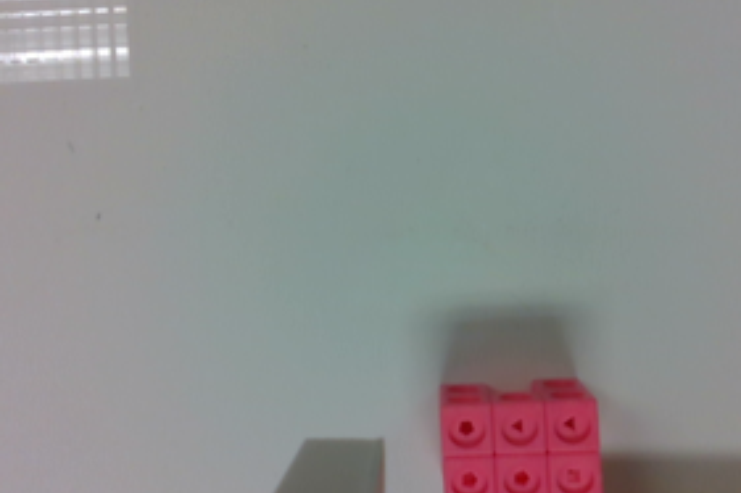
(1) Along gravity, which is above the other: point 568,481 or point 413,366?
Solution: point 568,481
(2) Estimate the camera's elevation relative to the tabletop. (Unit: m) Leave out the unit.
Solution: 0.335
